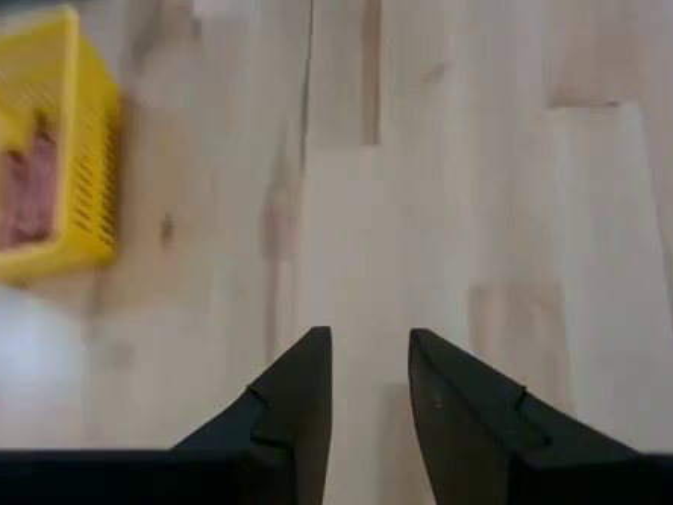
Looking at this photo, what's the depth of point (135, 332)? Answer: Maybe 278 mm.
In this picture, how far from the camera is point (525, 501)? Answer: Approximately 57 mm.
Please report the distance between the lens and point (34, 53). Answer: The depth is 304 mm.
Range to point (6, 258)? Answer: It's about 242 mm away.
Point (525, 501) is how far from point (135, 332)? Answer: My estimate is 261 mm.
